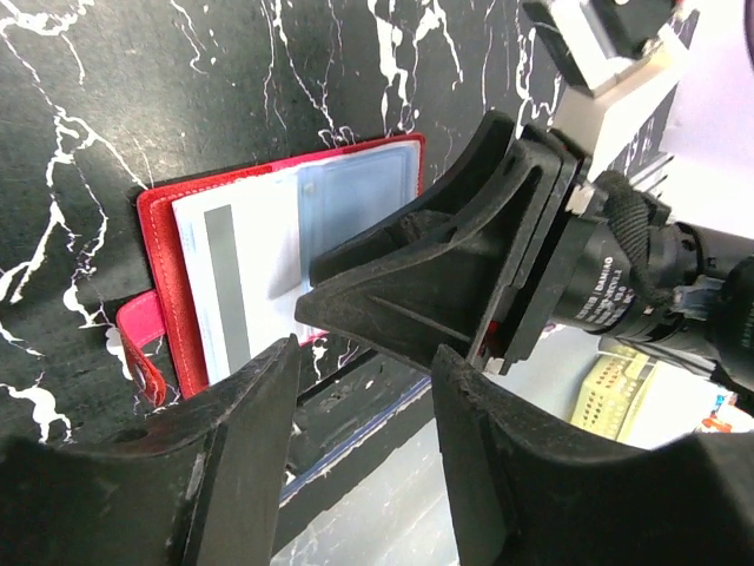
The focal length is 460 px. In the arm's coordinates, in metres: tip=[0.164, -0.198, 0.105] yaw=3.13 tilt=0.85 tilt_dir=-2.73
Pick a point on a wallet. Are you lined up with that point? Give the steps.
Wallet: pixel (355, 182)
Going straight down, the gripper lands at: (231, 262)
Error right in the picture ≈ 0.076 m
Error up in the picture ≈ 0.016 m
Picture right, in the arm's axes = (cos(yaw), sin(yaw)) = (cos(3.13), sin(3.13)) = (-1.000, 0.012)
Picture up, in the arm's axes = (-sin(yaw), cos(yaw)) = (-0.012, -1.000)
Move = error right × picture right + error up × picture up = 0.076 × (-1.000, 0.012) + 0.016 × (-0.012, -1.000) = (-0.076, -0.015) m
Target = tip + move = (0.164, -0.198) + (-0.076, -0.015) = (0.088, -0.213) m
Length of the move = √((-0.076)² + (-0.015)²) = 0.077 m
Lined up (within 0.02 m)? 0.077 ≥ 0.02, so no
